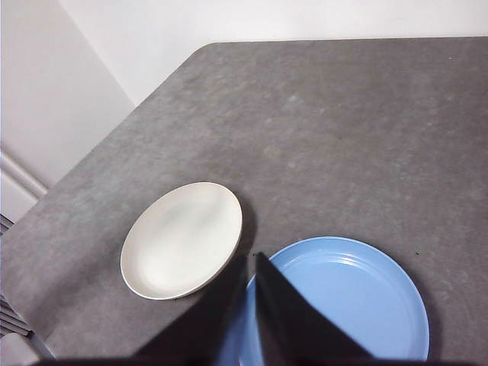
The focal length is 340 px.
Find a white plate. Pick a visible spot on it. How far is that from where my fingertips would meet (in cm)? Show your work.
Where the fingertips would meet: pixel (252, 264), depth ≈ 12.3 cm
White plate: pixel (184, 239), depth ≈ 53.6 cm
Forward = object depth - fingertip depth = 53.6 - 12.3 = 41.3 cm
Right of the fingertips ≈ -10.4 cm
Down from the fingertips ≈ 6.0 cm
Distance = sqrt(forward^2 + right^2 + down^2) = sqrt(41.3^2 + (-10.4)^2 + 6.0^2) = 43.0 cm
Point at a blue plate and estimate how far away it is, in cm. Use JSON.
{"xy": [351, 298], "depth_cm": 38.8}
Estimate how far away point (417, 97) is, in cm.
56.2
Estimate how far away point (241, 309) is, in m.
0.10
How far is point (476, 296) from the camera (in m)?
0.35
